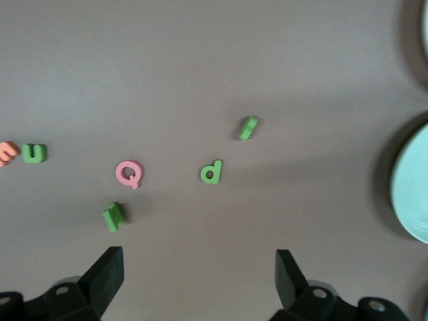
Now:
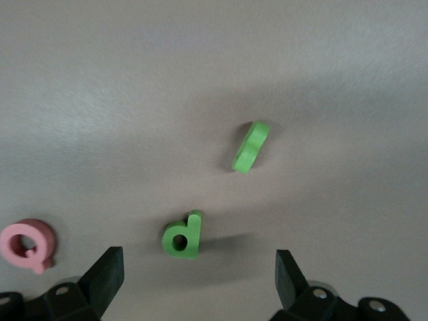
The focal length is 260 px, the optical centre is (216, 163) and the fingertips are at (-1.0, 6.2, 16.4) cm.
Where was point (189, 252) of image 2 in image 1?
[214, 180]
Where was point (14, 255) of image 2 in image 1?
[123, 178]
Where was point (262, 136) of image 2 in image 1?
[254, 123]
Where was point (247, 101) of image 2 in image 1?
[247, 105]
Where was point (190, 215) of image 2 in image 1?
[216, 161]
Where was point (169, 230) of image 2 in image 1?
[204, 168]
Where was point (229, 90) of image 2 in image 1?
[238, 99]
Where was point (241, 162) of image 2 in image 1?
[243, 135]
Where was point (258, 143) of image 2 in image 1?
[252, 126]
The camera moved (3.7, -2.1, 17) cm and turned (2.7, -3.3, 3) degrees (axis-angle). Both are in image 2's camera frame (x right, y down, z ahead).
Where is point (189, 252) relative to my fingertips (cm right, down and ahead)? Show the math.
In image 1: (214, 180)
Lens distortion: small
Corrected for the turn = (214, 180) rotated by (-2.7, 3.3, -3) degrees = (230, 192)
Shift in y = 192 - 252 = -60 px
Pixels from centre = 192 - 163 = 29 px
Depth = (focal length · move down - pixels from centre · move ahead) / shift = (260 · (-2.1) - 29 · 17) / (-60) = (-546 - 493) / (-60) = -1039 / (-60) = 17.3 cm
Right of the camera = (x - centre x) · depth / focal length = (189 - 216) · 17.3 / 260 = -1.8 cm
Down from the camera = (y - centre y) · depth / focal length = (252 - 163) · 17.3 / 260 = 5.9 cm
Offset = (right, down, depth) - fingertips = (-1.8, 5.9, 17.3) - (-1.0, 6.2, 16.4) = (-0.8, -0.3, 0.9) cm
Between the fingers? maybe
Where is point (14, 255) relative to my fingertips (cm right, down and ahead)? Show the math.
In image 1: (123, 178)
Lens distortion: small
Corrected for the turn = (123, 178) rotated by (-2.7, 3.3, -3) degrees = (140, 194)
Shift in x = 140 - 14 = 126 px
Pixels from centre = 140 - 216 = -76 px
Depth = (focal length · move right - pixels from centre · move ahead) / shift = (260 · 3.7 - (-76) · 17) / 126 = (962 - (-1292)) / 126 = 2254 / 126 = 17.9 cm
Right of the camera = (x - centre x) · depth / focal length = (14 - 216) · 17.9 / 260 = -13.9 cm
Down from the camera = (y - centre y) · depth / focal length = (255 - 163) · 17.9 / 260 = 6.3 cm
Offset = (right, down, depth) - fingertips = (-13.9, 6.3, 17.9) - (-1.0, 6.2, 16.4) = (-12.9, 0.1, 1.5) cm
Between the fingers? no
